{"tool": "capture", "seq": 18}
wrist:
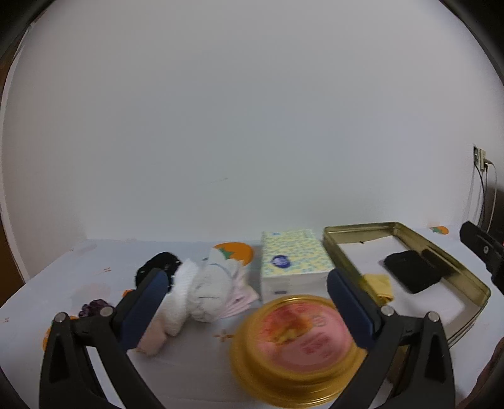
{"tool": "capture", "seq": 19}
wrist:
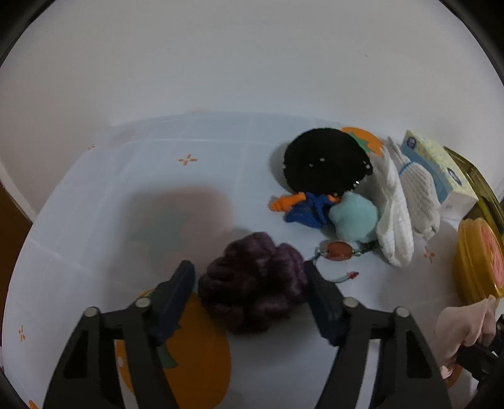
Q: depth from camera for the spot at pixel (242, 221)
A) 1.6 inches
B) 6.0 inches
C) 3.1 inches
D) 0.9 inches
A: B)
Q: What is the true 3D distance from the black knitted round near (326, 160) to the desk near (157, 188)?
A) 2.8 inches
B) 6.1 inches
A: B)
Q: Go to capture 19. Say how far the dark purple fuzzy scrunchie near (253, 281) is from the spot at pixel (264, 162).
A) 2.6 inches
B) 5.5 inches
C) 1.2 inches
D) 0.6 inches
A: B)
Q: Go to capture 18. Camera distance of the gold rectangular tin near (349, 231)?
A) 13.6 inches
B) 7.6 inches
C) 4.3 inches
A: A)
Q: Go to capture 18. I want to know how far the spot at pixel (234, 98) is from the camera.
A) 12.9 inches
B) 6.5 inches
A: A)
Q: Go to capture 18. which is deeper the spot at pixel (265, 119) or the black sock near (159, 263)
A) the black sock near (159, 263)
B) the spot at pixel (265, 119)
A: B)
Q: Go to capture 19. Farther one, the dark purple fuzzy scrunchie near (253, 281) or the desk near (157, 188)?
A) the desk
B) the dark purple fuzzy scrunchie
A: A)
